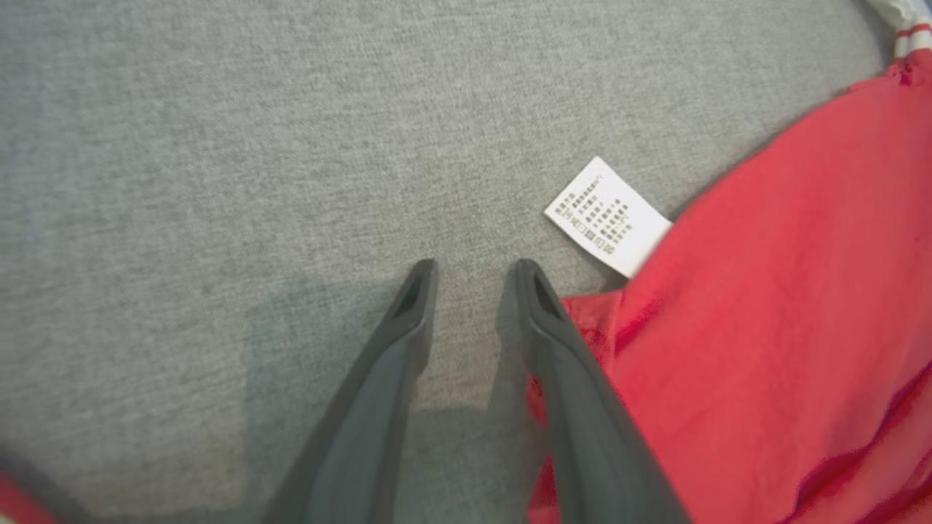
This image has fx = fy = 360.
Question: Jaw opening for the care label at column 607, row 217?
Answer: Probably around 3.4 centimetres.

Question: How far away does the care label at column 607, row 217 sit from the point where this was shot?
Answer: 10.8 centimetres from the camera.

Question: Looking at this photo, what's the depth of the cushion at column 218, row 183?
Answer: Approximately 8.3 centimetres.

